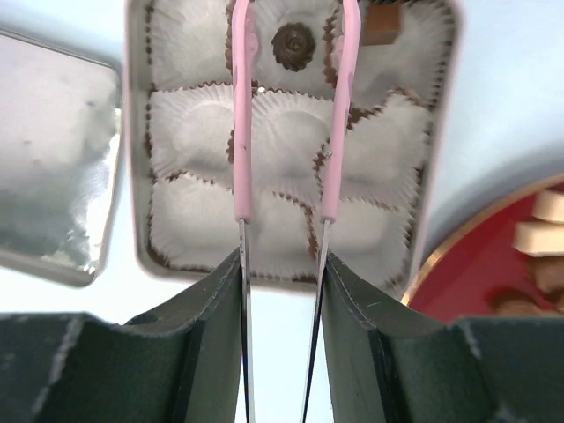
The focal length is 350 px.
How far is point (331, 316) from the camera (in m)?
0.099
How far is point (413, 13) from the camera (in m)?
0.189
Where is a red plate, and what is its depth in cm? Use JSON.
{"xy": [477, 264], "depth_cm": 26.2}
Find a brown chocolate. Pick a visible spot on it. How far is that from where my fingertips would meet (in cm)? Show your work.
Where the fingertips would meet: pixel (283, 252), depth ≈ 14.9 cm
Brown chocolate: pixel (293, 41), depth ≈ 21.7 cm
Ahead = object depth − fingertip depth = 21.7 − 14.9 = 6.8 cm
Right of the fingertips ≈ 0.6 cm
Down from the fingertips ≈ -12.5 cm
Straight-line distance = √(ahead² + right² + down²) = √(6.8² + 0.6² + (-12.5)²) = 14.2 cm
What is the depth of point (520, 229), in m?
0.249
